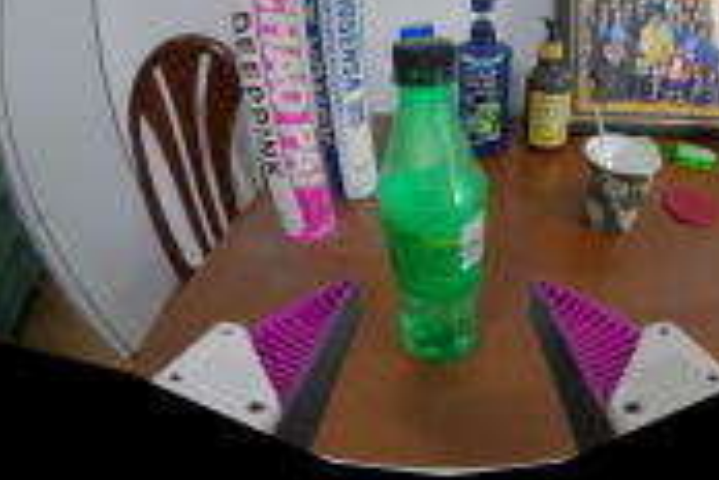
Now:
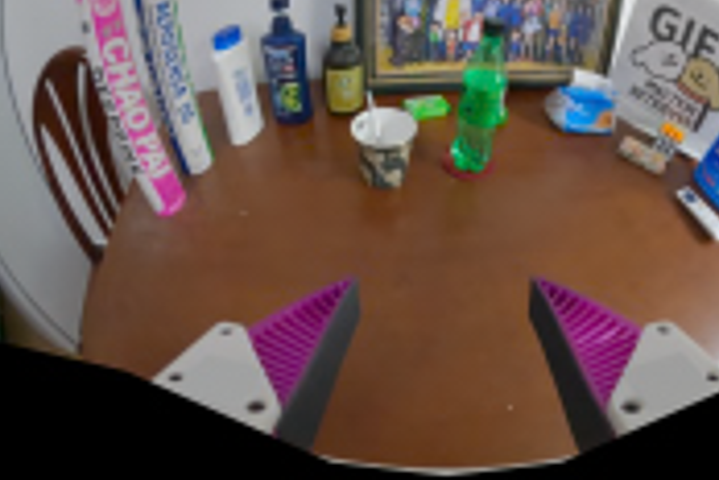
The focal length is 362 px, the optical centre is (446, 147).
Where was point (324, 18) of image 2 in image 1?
[515, 44]
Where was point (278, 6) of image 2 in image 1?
[481, 8]
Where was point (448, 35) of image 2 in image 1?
[652, 70]
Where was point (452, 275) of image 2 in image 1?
[703, 334]
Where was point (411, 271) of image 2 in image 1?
hidden
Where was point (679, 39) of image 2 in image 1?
out of view
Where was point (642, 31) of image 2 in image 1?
out of view
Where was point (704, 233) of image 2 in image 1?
out of view
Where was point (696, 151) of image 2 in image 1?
out of view
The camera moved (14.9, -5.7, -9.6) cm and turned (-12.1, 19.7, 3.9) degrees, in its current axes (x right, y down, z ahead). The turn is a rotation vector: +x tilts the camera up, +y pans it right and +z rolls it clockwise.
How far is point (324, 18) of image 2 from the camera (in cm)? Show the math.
Same point in image 1: (515, 44)
Lens distortion: too large to triangulate
Depth ≈ 69.5 cm
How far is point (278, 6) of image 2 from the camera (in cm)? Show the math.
Same point in image 1: (481, 8)
Lens distortion: too large to triangulate
Depth ≈ 50.2 cm
